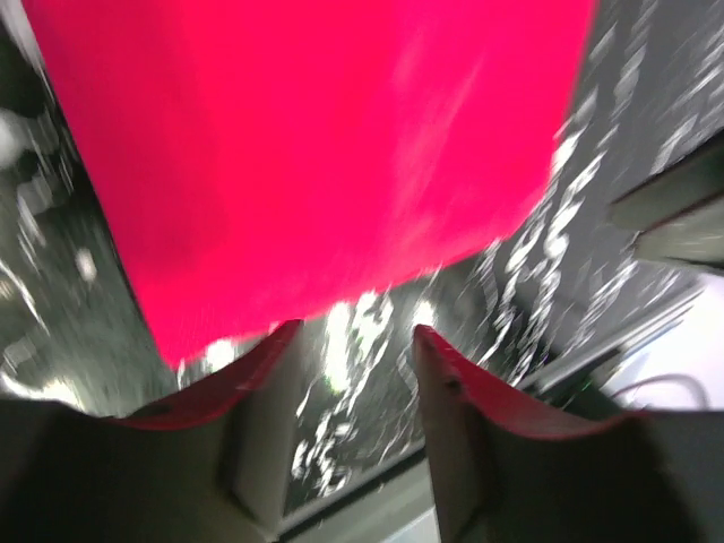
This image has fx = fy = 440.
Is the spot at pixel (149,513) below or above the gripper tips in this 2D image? Below
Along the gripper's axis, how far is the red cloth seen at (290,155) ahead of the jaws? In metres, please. ~0.057 m
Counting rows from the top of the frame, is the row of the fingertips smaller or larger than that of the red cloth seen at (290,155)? Larger
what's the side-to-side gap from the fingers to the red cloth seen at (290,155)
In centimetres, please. Left by 2.6 cm
